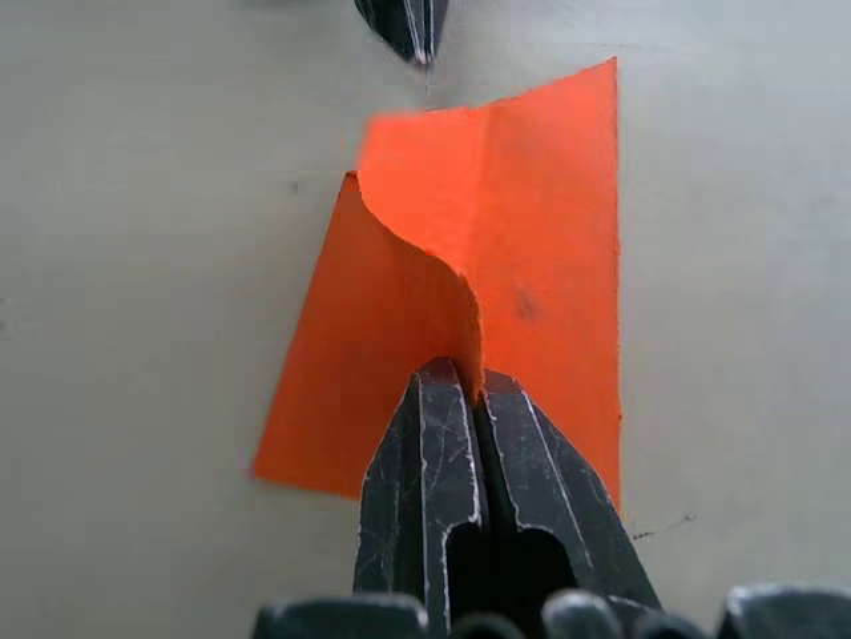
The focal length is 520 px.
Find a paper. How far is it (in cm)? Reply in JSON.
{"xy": [471, 246], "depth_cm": 12.3}
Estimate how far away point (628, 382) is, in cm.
11.7
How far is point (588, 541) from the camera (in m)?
0.06
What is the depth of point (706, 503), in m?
0.11
